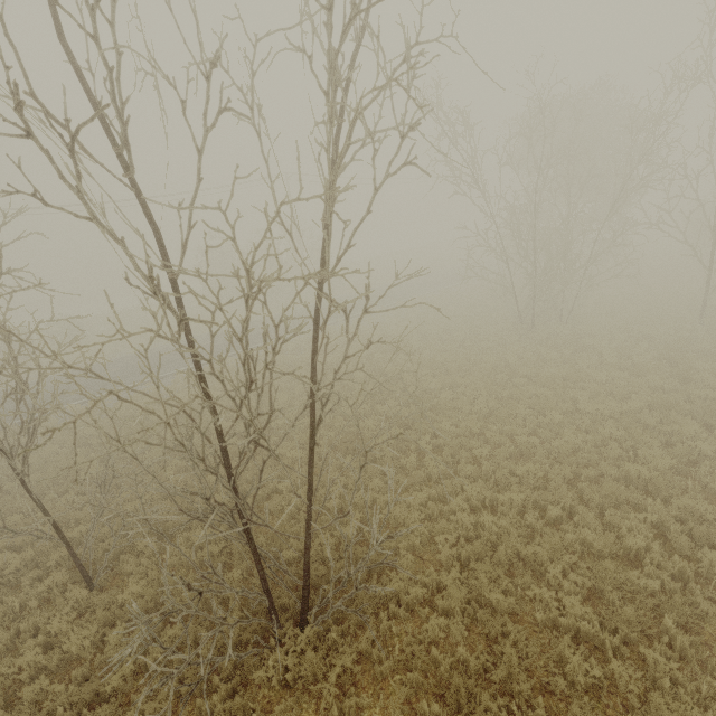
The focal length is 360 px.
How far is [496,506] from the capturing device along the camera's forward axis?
29.0 ft

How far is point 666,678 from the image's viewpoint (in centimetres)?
529

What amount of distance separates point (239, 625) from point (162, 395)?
13.7 metres

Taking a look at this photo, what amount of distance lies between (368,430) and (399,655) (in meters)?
7.06

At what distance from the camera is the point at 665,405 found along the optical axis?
11.3 m

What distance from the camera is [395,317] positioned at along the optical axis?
24172 millimetres

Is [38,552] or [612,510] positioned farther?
[38,552]

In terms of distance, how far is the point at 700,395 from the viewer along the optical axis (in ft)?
38.1

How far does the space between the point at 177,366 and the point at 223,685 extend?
18242 millimetres

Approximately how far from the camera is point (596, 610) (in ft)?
21.3

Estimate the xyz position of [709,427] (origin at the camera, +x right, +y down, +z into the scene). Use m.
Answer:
(10.50, 2.09, 10.68)

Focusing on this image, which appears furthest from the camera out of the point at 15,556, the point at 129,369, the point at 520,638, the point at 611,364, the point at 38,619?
the point at 129,369

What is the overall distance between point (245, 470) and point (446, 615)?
7159 millimetres

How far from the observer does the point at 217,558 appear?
8234 millimetres

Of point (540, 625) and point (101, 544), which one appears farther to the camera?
point (101, 544)

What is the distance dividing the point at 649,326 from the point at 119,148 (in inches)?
829

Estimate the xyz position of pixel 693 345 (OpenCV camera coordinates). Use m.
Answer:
(15.00, -0.58, 16.03)

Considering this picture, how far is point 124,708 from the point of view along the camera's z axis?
591 cm

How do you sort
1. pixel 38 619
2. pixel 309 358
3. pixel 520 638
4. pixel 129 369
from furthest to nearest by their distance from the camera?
pixel 129 369, pixel 309 358, pixel 38 619, pixel 520 638

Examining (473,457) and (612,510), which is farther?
(473,457)

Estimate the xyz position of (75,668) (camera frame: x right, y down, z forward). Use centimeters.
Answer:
(-535, 588, 678)

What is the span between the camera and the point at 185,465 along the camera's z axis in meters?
12.1

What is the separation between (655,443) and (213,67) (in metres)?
12.7
